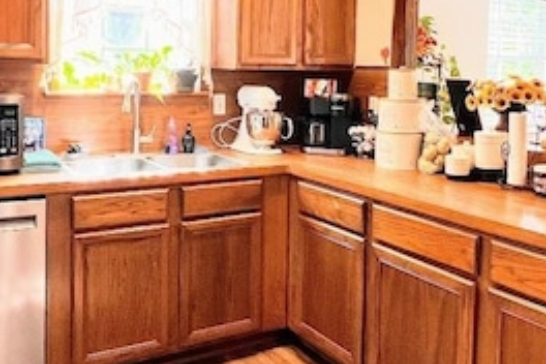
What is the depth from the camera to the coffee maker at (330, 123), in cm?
352.3
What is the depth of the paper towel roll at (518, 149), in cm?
259.4
